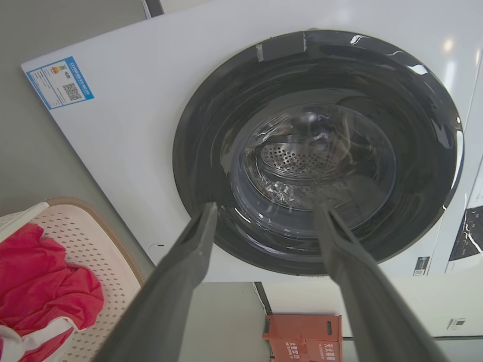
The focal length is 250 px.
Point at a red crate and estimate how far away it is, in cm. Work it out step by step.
Pixel: (303, 334)
Opposite edges: (263, 337), (341, 337)
Size in pixels = 341 − 263 = 78 px
Real size ≈ 46.7 cm
Distance from the camera = focal length × real size ÷ size in pixels = 250 × 46.7 ÷ 78 = 149.7 cm
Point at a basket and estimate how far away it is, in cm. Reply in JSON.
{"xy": [99, 237], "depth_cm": 42.0}
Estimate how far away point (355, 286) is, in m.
0.071
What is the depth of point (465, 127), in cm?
36.0
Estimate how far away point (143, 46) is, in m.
0.358
